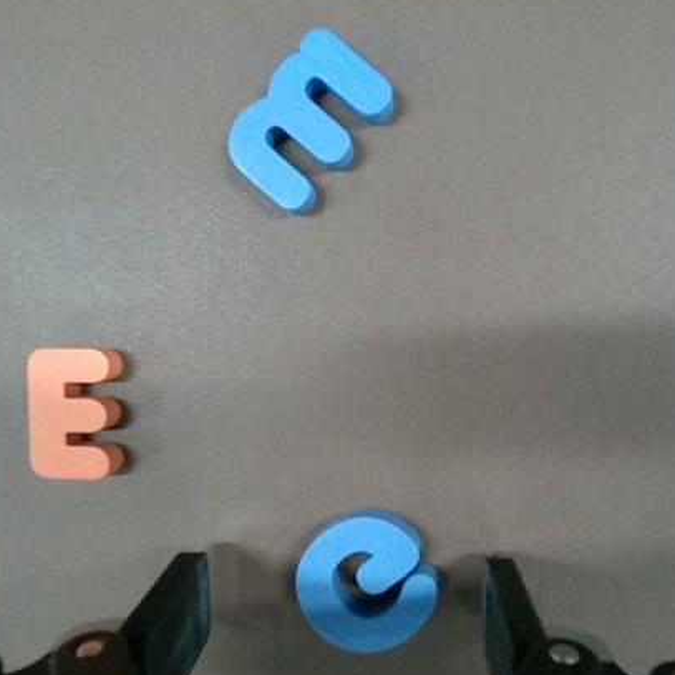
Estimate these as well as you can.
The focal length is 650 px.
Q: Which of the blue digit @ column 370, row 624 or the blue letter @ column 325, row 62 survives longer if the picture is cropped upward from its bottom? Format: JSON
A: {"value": "the blue letter"}
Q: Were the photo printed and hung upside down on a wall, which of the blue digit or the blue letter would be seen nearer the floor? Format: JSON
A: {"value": "the blue letter"}
